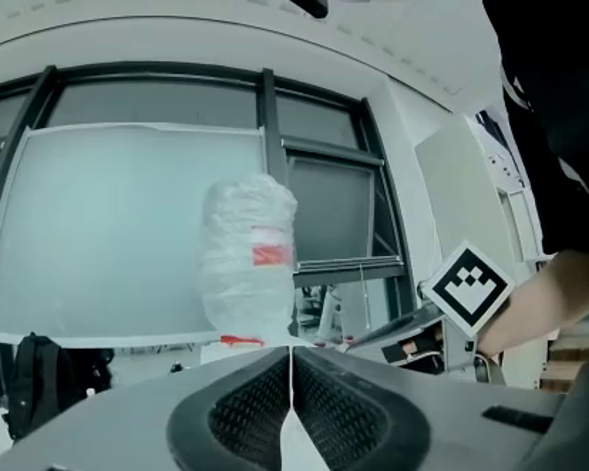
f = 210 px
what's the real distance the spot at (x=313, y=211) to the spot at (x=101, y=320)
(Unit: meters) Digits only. 1.49
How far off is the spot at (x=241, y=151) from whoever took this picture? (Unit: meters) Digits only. 1.42
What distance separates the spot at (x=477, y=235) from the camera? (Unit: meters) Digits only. 1.23
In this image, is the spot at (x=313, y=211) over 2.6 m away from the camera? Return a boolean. False
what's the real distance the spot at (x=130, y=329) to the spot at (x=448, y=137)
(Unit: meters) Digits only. 2.50
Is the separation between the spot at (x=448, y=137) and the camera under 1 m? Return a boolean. False
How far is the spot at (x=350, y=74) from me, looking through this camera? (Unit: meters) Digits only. 1.81
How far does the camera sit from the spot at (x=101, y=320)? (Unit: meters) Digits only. 0.87
